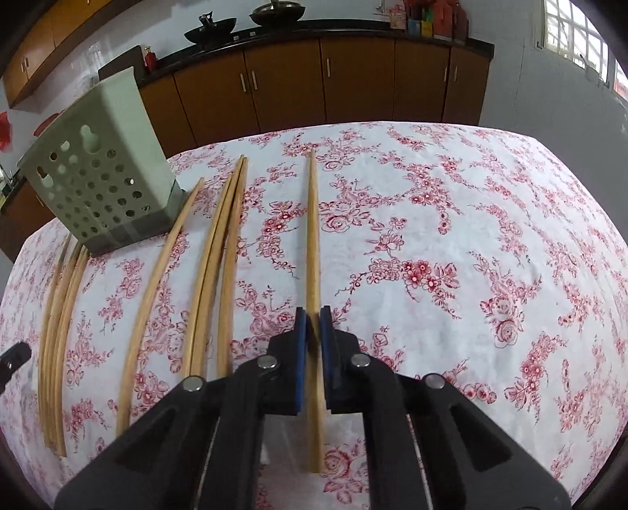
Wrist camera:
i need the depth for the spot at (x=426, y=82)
roughly 102.4 centimeters

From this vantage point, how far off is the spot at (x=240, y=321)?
roughly 13.1 centimeters

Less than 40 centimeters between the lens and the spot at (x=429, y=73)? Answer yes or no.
no

